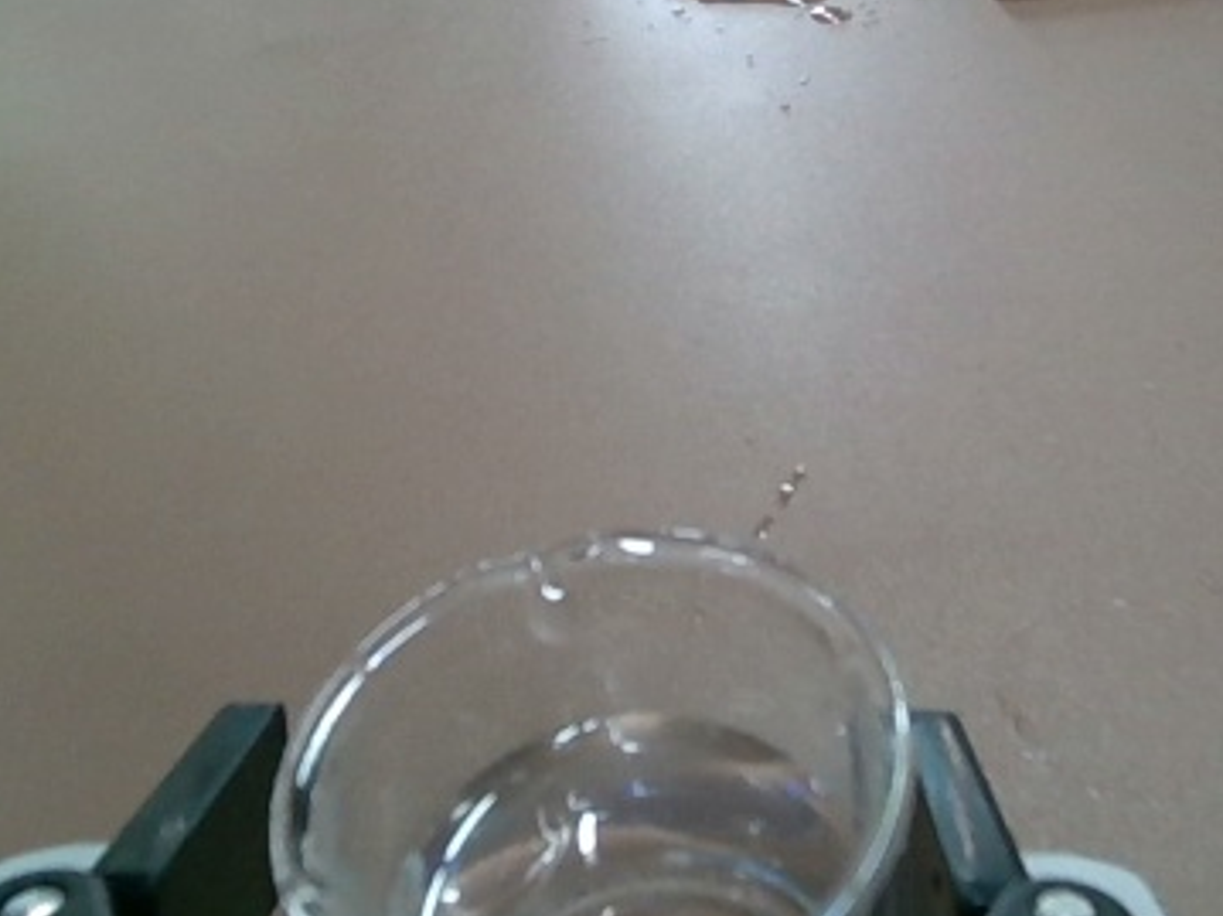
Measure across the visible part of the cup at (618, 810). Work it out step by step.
Actual size ≈ 6.6 cm
Endpoints: (274, 810), (907, 810)
Apparent size = 907 − 274 = 633 px
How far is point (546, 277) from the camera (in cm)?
28.2
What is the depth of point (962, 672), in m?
0.178
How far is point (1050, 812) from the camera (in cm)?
15.8
